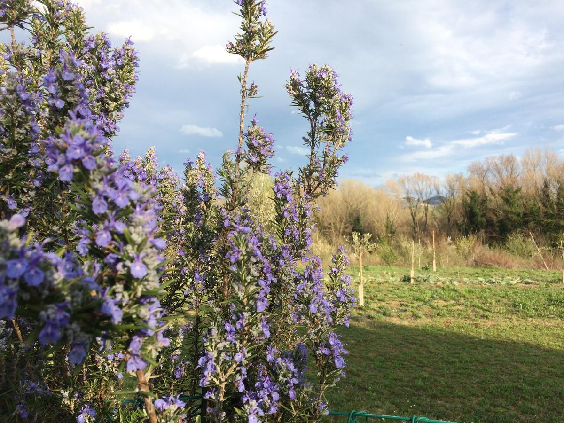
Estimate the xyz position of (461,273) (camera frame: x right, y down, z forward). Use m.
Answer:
(7.73, 2.66, 15.08)

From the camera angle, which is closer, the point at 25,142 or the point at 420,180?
the point at 25,142

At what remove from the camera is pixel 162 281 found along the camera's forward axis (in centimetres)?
185

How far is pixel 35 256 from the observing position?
69 cm

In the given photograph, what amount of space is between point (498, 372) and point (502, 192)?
61.9 feet

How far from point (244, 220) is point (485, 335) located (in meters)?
8.24

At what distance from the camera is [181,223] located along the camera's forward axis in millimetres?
2355

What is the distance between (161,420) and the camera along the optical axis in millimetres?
1045

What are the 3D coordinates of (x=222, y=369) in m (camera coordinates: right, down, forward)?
(-0.24, 0.62, 1.38)

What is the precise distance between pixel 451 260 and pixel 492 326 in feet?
34.0

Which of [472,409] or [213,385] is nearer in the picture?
[213,385]

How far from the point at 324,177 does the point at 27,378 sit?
6.44ft

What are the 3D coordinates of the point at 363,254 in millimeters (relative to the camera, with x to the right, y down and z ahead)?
(4909, 2589, 21062)

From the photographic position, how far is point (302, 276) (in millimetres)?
1987

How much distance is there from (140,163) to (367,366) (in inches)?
228

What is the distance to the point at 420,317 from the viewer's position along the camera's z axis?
9344 millimetres

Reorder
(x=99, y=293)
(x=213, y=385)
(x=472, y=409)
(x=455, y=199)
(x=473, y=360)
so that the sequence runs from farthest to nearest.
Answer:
(x=455, y=199) → (x=473, y=360) → (x=472, y=409) → (x=213, y=385) → (x=99, y=293)

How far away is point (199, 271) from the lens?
82.7 inches

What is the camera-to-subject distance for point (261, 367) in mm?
1599

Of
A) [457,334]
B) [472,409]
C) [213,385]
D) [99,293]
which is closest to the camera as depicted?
[99,293]

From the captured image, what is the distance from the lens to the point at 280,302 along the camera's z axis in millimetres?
1859

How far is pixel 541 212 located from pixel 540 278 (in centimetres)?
850

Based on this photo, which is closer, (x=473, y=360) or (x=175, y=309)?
(x=175, y=309)
